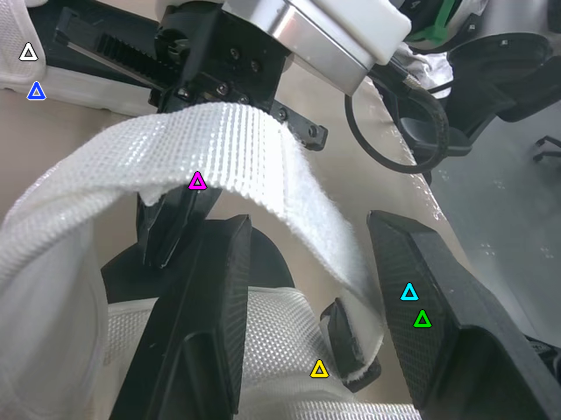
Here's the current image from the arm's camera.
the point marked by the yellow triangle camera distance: 4.1 in
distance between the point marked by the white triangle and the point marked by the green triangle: 8.1 in
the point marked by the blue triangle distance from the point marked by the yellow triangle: 8.2 in
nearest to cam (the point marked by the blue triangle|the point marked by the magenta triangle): The point marked by the magenta triangle
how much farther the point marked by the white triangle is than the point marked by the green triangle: 3.9 in
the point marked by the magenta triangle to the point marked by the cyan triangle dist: 1.8 in
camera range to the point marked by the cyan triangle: 2.7 in
